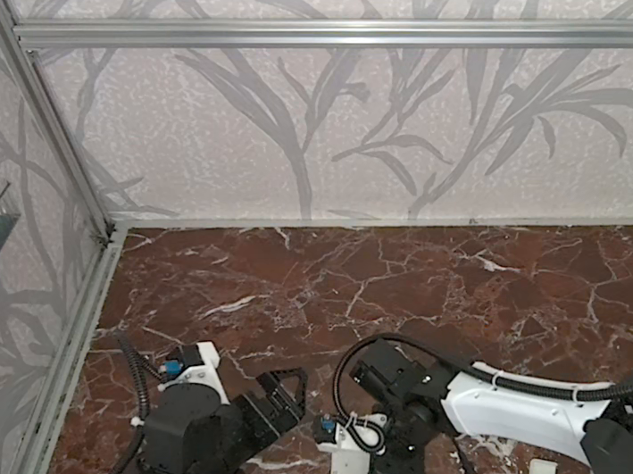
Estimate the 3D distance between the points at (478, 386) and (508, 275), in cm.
54.0
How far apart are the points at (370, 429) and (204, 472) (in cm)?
24.7
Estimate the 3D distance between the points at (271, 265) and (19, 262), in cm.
40.3
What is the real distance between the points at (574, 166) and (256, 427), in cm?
78.0
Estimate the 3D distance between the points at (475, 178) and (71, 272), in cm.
76.0
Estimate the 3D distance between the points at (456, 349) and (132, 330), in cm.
54.1
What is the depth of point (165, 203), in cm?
125.7
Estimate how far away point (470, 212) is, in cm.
128.2
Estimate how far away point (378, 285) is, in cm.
116.3
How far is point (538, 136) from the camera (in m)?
1.151
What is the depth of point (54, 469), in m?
0.941
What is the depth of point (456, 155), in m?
1.183
